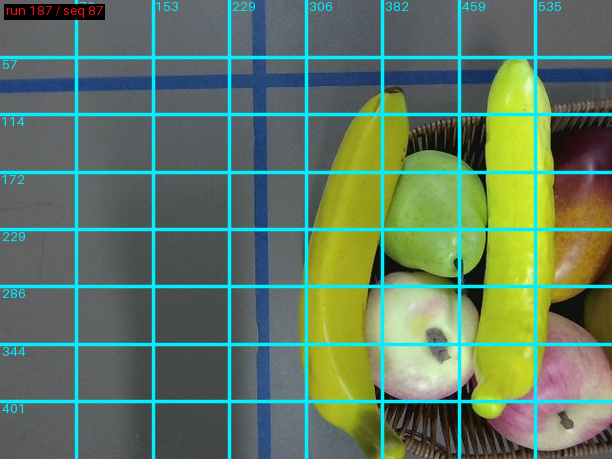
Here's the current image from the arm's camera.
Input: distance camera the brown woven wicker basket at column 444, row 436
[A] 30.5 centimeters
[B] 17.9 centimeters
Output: A
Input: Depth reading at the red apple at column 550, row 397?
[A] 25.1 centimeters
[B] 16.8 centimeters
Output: A
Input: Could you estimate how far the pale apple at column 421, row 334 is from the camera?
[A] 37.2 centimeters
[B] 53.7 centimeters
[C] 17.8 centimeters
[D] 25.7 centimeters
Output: D
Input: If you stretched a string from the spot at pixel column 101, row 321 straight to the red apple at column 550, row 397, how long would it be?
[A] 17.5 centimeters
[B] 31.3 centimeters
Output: B
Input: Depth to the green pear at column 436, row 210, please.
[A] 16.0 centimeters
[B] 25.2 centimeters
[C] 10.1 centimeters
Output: B
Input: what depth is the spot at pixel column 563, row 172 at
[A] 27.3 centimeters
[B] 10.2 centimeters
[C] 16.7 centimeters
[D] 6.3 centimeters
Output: A
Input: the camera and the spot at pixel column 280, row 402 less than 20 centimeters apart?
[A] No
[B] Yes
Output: A
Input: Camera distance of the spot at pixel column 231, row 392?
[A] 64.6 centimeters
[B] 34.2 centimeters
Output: B
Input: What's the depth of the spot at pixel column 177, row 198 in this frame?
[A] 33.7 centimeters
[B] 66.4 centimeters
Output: A
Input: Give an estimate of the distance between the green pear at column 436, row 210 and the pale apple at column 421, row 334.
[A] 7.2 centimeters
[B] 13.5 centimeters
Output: A
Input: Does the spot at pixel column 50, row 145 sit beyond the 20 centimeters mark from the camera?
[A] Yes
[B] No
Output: A
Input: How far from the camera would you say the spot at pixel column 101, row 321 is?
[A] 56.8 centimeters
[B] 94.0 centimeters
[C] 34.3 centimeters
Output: C
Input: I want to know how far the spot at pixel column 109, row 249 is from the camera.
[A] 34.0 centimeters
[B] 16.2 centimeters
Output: A
